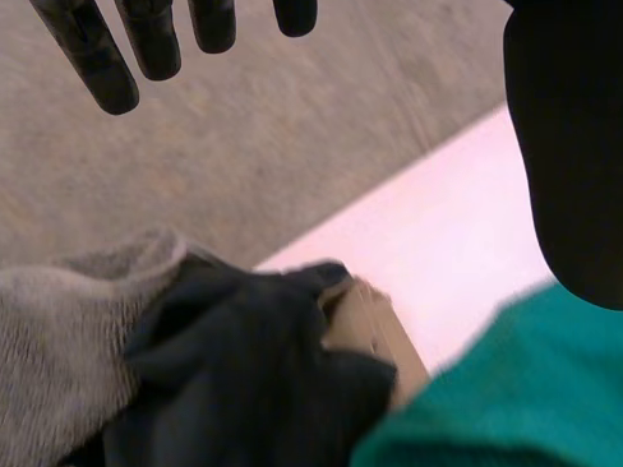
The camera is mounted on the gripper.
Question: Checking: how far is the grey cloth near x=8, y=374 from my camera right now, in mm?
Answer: 231 mm.

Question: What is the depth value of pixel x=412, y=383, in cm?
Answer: 31.9 cm.

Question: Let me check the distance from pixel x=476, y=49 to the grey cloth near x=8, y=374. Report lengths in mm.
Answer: 633 mm.

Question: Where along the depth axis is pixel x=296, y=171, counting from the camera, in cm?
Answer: 62.9 cm.

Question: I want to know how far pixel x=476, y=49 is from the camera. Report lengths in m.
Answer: 0.652 m.

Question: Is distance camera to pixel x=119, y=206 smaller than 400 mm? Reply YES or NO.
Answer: NO.

